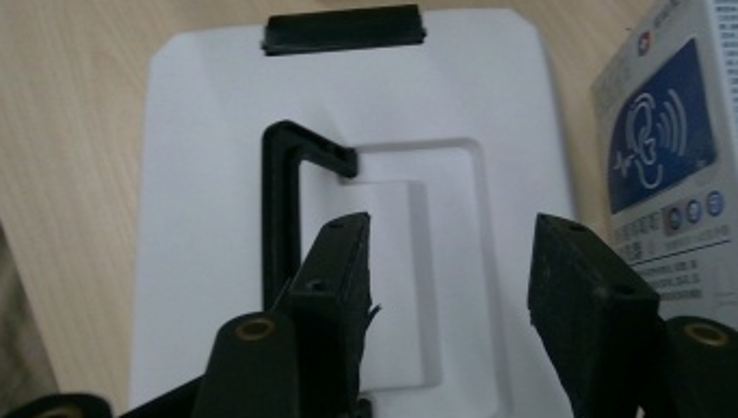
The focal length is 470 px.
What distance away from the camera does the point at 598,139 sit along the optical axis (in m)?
0.22

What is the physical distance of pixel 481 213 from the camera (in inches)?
7.34

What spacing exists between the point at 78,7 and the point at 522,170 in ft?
0.77

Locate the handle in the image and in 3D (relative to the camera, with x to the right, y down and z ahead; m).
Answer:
[280, 191], at (-0.027, -0.005, 0.149)

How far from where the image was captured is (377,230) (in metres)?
0.19

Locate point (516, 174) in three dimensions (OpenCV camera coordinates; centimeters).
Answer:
(6.0, -1.4, 18.6)

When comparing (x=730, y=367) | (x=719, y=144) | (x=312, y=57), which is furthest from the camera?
(x=312, y=57)

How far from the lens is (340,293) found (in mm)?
74

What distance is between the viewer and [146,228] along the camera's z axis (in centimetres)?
19.3

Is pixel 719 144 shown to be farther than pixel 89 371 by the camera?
No

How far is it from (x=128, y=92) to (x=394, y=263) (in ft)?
0.52

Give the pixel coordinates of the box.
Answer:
(726, 118)

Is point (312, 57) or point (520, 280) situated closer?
point (520, 280)

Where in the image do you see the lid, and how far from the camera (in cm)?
[215,150], 19.7 cm

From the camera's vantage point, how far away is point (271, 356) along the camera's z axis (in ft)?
0.21

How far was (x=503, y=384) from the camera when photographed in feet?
0.57

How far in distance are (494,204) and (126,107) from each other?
0.592 feet

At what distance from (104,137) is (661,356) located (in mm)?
244

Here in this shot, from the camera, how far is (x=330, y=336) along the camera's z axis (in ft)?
0.24

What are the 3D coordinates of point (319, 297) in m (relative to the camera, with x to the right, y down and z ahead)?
(-0.007, 0.014, 0.073)
